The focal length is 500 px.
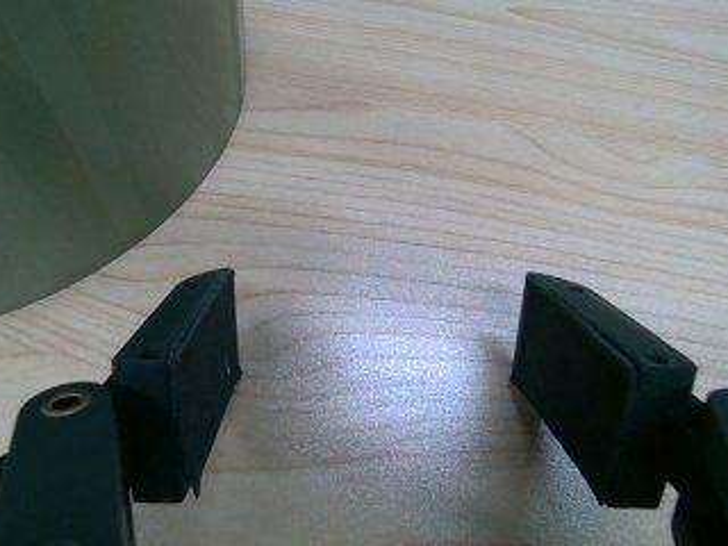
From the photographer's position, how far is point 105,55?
82mm

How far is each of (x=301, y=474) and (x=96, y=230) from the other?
69 mm

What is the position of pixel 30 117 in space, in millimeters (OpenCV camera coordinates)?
(-55, -26, 78)

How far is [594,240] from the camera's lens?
5.07 inches

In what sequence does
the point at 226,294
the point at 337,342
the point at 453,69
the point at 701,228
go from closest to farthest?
the point at 226,294, the point at 337,342, the point at 701,228, the point at 453,69

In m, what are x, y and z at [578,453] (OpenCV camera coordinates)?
(0.031, 0.027, 0.074)

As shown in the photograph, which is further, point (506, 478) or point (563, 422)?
point (506, 478)

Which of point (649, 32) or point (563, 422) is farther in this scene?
point (649, 32)

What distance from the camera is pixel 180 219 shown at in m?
0.124

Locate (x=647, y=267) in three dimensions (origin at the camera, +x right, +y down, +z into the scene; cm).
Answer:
(7.0, -0.1, 12.6)

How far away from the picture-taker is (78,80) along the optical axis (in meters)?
0.081

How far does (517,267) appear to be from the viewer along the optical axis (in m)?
0.123

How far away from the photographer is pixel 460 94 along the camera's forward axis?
0.502 feet

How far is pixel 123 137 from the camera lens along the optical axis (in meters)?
0.096

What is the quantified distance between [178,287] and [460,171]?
0.280 feet

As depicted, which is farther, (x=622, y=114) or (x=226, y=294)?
(x=622, y=114)

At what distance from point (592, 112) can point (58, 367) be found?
0.159m

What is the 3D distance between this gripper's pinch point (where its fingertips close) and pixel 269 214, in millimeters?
37

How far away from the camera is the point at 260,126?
141 mm

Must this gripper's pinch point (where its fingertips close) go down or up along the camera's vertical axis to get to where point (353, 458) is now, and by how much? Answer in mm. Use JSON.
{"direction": "down", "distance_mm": 30}

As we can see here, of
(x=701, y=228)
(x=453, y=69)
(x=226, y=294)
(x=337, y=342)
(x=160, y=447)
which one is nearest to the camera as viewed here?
(x=160, y=447)

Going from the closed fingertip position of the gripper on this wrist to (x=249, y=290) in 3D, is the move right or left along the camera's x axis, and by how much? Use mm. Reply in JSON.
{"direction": "left", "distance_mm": 29}

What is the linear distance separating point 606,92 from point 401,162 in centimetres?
7.3

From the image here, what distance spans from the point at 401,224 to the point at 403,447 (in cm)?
5.5

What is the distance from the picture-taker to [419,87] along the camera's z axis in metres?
0.153

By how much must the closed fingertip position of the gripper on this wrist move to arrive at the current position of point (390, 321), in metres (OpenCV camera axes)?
(0.003, 0.005, 0.001)

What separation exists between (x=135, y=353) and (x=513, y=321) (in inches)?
3.27
